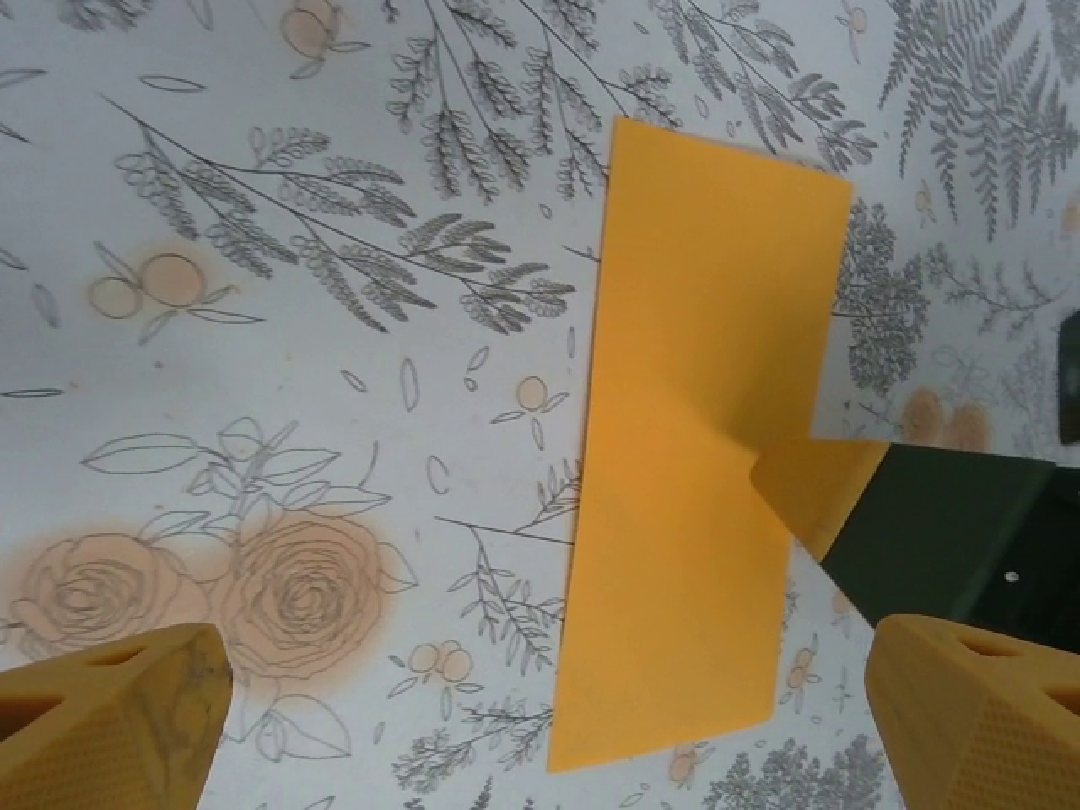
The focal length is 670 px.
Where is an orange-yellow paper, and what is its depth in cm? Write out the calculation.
Pixel: (721, 237)
Edges: (670, 745), (734, 151)
Size in pixels = √((734 − 670)² + (745 − 151)²) = 597 px
Physical size ≈ 19.9 cm
Depth = focal length × physical size ÷ size in pixels = 670 × 19.9 ÷ 597 = 22.3 cm
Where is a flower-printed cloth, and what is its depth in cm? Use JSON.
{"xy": [301, 223], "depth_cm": 14.7}
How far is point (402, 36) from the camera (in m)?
0.15
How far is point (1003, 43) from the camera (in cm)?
27.4
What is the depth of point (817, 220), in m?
0.23
